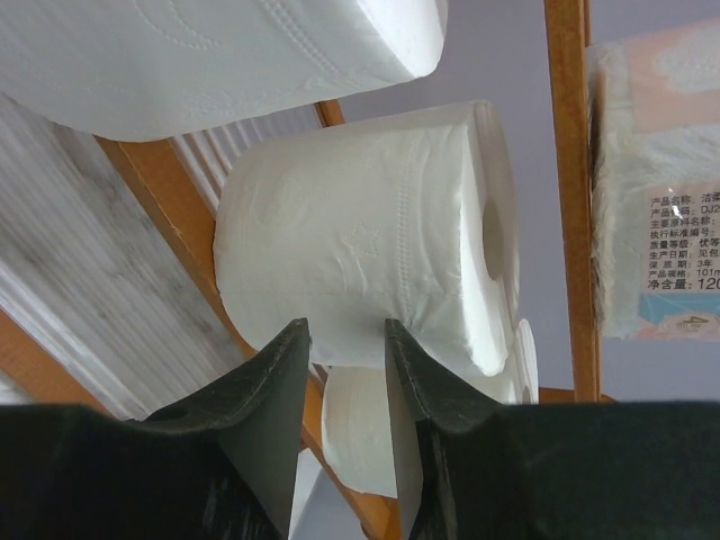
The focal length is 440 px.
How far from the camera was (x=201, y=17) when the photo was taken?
0.088m

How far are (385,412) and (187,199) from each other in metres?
0.141

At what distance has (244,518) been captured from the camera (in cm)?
7.1

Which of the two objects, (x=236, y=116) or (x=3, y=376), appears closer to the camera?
(x=236, y=116)

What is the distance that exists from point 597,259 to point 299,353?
0.307 ft

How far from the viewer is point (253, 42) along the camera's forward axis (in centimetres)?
9.2

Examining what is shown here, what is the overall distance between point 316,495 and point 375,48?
547 mm

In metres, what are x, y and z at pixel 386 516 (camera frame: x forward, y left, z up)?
(0.319, -0.017, -0.178)

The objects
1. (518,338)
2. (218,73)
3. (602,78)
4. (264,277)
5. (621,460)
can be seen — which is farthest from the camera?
(518,338)

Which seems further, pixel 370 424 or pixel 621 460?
pixel 370 424

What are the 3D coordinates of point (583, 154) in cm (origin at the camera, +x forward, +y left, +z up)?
(12.3, -6.2, 3.3)

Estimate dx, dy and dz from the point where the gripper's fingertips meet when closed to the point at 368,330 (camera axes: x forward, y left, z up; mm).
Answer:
(10, -8, -1)

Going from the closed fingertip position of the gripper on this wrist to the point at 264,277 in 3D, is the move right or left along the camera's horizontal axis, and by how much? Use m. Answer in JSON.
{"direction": "left", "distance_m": 0.030}

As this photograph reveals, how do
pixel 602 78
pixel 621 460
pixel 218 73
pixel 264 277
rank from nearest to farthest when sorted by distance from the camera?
pixel 621 460
pixel 218 73
pixel 602 78
pixel 264 277

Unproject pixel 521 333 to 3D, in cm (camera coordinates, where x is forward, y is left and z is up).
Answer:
(22.9, -8.2, -3.2)

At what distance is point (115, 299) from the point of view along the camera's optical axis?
0.306 m

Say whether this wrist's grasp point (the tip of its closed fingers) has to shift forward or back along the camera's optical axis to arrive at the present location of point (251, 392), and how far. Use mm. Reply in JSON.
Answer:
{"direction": "back", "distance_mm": 62}

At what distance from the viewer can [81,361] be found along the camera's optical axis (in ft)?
0.937

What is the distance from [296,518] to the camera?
489 millimetres

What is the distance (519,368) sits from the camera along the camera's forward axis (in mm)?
226

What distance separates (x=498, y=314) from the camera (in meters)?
0.187

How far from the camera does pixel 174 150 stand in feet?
0.538

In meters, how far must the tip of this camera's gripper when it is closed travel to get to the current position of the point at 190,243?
0.071

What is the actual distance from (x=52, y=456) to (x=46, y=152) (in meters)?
0.302

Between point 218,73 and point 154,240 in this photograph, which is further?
point 154,240

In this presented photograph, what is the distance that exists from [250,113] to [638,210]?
111 mm

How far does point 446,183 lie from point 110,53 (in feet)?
0.305
